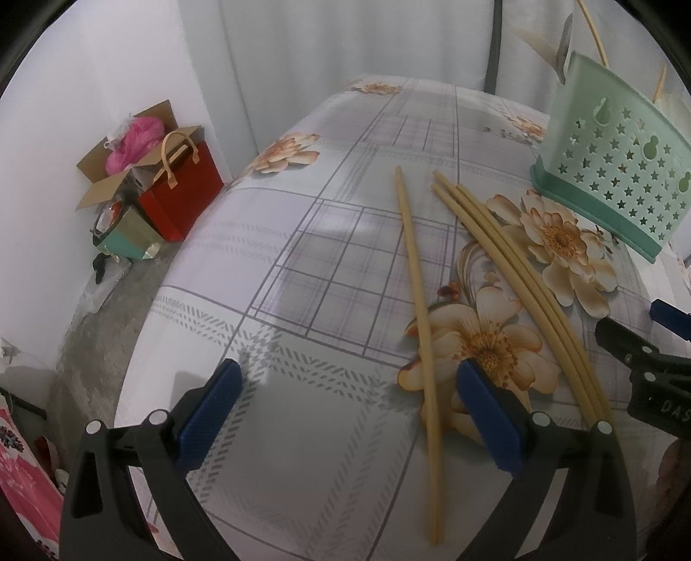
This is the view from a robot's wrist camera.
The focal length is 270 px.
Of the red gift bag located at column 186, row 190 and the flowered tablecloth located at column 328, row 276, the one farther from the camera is the red gift bag.
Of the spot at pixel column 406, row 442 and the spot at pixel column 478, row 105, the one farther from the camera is the spot at pixel column 478, row 105.
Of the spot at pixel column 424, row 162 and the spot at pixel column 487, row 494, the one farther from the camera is the spot at pixel column 424, row 162.
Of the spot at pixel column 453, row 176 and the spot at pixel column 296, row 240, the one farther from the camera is the spot at pixel column 453, row 176.
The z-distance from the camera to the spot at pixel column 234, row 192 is 19.1 centimetres.
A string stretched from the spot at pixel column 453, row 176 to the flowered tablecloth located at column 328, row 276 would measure 13.7 centimetres.
